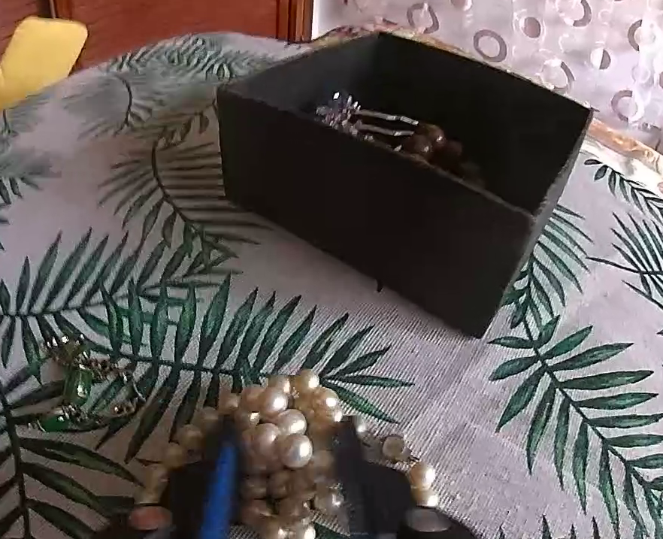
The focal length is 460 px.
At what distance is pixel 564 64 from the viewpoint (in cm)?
166.7

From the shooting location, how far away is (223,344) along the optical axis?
0.495 feet

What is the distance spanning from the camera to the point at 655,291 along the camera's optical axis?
193mm

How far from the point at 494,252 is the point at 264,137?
0.304ft

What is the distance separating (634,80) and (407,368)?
6.683ft

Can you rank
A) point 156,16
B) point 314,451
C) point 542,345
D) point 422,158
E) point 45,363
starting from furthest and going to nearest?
point 156,16, point 422,158, point 542,345, point 45,363, point 314,451

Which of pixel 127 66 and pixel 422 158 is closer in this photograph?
pixel 422 158

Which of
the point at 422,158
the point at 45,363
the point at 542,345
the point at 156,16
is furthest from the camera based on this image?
the point at 156,16

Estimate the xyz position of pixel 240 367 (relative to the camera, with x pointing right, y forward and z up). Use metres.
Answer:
(-0.029, 0.145, -0.032)

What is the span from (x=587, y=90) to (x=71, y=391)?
212.1 cm

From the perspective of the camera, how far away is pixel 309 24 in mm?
2139

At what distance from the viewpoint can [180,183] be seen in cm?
21.8

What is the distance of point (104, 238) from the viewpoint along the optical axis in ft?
0.607

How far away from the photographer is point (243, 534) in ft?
0.350

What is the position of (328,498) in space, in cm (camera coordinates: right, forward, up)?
(0.0, 10.5, -5.6)

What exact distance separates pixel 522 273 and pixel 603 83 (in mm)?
1958

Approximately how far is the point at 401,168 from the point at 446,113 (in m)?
0.121

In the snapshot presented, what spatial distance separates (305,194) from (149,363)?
0.084 metres

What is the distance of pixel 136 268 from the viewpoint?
17.3 cm

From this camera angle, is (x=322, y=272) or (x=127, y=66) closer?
(x=322, y=272)

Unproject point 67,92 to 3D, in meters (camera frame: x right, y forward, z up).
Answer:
(-0.205, 0.308, 0.148)

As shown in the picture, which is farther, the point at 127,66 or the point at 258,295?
the point at 127,66

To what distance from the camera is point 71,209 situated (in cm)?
19.9
